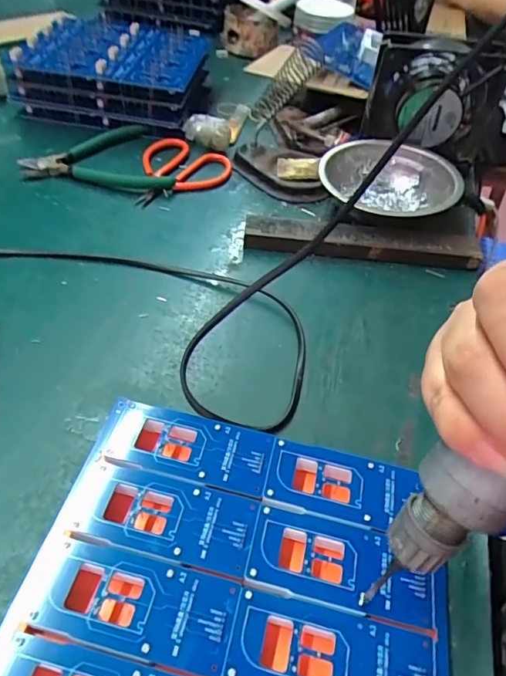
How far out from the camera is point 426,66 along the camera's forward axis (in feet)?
1.537

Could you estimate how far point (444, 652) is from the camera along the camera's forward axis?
0.212 meters

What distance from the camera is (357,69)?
22.77 inches

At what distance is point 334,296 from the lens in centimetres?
38.7

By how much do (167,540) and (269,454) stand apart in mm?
70

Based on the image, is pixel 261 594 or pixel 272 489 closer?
pixel 261 594

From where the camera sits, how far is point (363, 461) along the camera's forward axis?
0.269 metres

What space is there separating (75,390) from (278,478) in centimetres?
14.3

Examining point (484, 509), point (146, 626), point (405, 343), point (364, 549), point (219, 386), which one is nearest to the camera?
point (484, 509)

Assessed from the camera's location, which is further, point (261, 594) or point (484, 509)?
point (261, 594)

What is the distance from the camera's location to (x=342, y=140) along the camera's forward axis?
1.639 ft

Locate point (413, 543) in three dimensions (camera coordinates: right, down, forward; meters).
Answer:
(0.062, 0.079, 0.184)

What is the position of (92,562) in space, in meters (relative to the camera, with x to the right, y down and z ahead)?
(-0.074, 0.104, 0.220)

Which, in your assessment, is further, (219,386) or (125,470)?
(219,386)

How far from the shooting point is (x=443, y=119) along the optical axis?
1.606 feet

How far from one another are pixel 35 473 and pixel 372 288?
28.5 cm

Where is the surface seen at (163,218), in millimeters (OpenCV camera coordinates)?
(-82, -109, 441)

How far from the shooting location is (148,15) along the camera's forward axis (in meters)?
0.791

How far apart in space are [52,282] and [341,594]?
0.967 ft

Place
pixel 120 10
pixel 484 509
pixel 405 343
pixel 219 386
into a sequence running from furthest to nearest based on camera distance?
1. pixel 120 10
2. pixel 405 343
3. pixel 219 386
4. pixel 484 509

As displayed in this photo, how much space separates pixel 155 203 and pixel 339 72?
0.943ft

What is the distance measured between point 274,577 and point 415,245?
0.302 meters

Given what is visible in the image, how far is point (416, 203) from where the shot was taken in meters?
0.477
